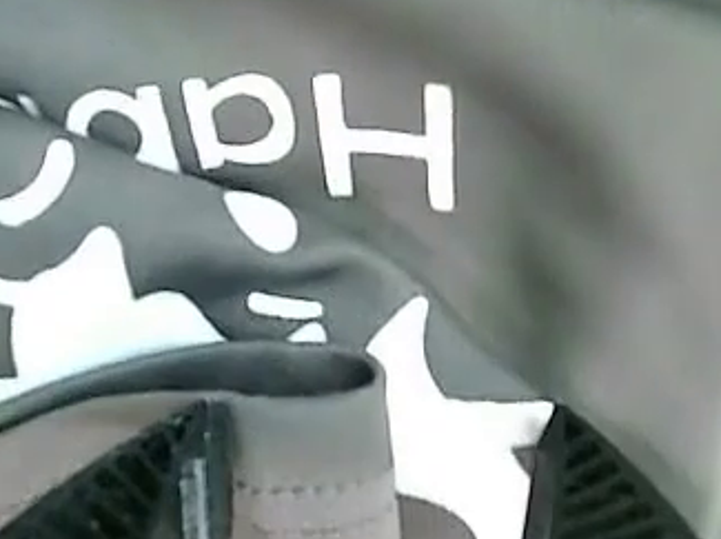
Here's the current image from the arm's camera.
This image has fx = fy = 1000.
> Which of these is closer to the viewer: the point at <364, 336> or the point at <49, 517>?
point at <49, 517>
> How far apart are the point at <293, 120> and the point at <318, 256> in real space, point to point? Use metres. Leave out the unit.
0.017
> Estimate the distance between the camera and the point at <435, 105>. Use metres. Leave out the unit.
0.124
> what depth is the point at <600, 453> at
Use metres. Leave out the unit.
0.121
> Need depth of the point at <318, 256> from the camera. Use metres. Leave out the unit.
0.129
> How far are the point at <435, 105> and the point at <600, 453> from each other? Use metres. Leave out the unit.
0.045
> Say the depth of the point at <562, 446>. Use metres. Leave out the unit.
0.122
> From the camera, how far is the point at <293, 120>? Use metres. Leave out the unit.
0.127
